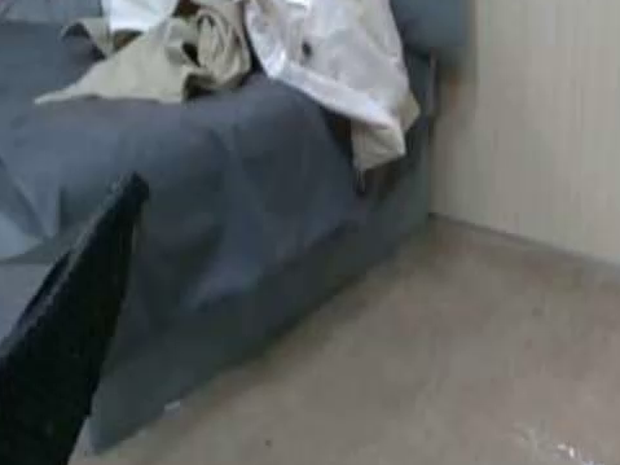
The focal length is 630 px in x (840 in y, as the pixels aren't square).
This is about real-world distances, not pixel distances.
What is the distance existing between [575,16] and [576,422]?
1.627ft

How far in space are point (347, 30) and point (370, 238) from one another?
0.954 feet

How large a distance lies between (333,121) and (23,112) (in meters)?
0.410

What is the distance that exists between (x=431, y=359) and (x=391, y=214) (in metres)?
0.288

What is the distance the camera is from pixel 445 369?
0.851m

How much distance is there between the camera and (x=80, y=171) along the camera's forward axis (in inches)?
27.56

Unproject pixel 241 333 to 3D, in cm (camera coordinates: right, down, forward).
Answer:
(-9.4, 10.7, 90.7)

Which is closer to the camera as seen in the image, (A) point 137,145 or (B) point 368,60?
(A) point 137,145

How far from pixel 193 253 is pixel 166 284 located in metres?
0.042

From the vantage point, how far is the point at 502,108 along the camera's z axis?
42.69 inches

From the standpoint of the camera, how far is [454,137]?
3.820ft

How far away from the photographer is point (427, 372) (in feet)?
2.790

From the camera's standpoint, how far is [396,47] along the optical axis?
0.938 m

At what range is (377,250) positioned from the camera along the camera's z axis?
110.7 centimetres

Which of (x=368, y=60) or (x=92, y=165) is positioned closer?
(x=92, y=165)

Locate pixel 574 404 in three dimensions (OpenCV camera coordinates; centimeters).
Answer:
(32.8, 16.1, 75.9)

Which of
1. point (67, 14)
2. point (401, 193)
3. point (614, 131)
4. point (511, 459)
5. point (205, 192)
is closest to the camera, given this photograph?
point (511, 459)

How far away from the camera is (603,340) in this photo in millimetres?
855

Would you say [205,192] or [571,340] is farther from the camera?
[571,340]

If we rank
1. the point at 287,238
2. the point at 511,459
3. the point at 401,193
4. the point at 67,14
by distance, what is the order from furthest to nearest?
the point at 67,14 > the point at 401,193 > the point at 287,238 > the point at 511,459

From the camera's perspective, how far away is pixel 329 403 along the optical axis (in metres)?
0.821

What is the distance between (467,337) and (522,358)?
8.5cm

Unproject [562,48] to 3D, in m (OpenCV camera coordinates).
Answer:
(0.408, -0.223, 0.987)
